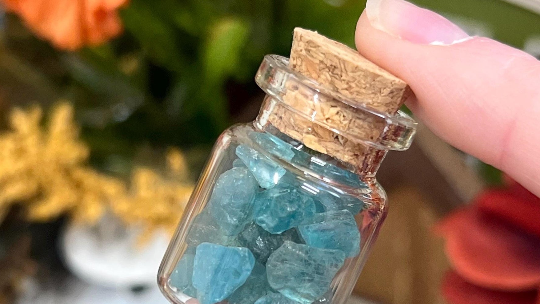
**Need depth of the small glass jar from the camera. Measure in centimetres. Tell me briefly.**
Close to 9.8 cm.

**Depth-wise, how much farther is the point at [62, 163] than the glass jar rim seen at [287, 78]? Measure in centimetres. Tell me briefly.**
About 3.6 cm further away.

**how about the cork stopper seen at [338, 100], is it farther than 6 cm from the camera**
yes

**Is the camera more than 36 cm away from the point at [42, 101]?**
no

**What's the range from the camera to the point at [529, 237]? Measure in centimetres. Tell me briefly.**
It's 13.3 cm away.

